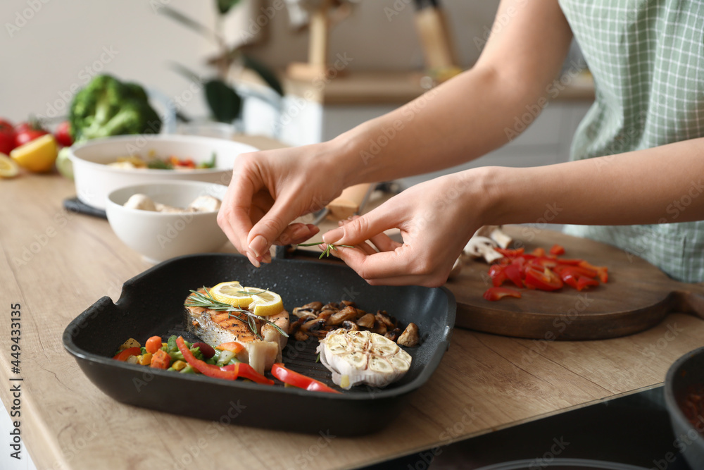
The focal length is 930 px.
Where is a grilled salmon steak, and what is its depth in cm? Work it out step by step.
Position in the image: (241, 334)
Endpoints: (186, 316), (283, 348)
Size in the image = sqrt((283 - 186)^2 + (348 - 316)^2) = 102 px
Real size: about 7.7 cm
Depth = focal length * real size / size in the image = 930 * 7.7 / 102 = 70.2 cm
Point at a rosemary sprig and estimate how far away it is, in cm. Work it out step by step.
Position in the image: (229, 308)
Endpoints: (189, 295), (288, 335)
Size in the image = sqrt((288 - 189)^2 + (335 - 295)^2) = 107 px
Real size: about 8.3 cm
Depth = focal length * real size / size in the image = 930 * 8.3 / 107 = 72.1 cm
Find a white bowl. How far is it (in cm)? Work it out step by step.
Position in the image: (142, 146)
Endpoints: (73, 171), (256, 149)
Size in the image = sqrt((256 - 73)^2 + (171 - 149)^2) = 184 px
Real size: about 21.2 cm
Depth = focal length * real size / size in the image = 930 * 21.2 / 184 = 107.2 cm
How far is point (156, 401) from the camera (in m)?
0.616
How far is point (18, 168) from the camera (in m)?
1.187
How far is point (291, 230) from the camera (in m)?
0.772
